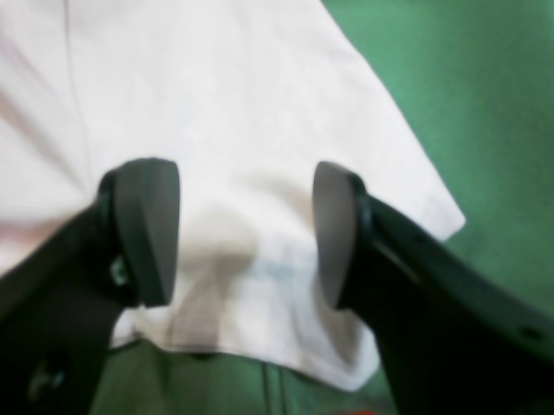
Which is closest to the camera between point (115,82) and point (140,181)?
point (140,181)
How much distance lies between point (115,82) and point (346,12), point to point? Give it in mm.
~127 millimeters
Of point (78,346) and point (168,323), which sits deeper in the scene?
point (168,323)
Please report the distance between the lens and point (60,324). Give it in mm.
~66 millimeters
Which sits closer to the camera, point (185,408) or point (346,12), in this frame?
point (185,408)
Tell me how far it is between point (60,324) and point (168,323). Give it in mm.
~91 millimeters
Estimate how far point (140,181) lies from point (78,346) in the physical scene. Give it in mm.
~39 millimeters
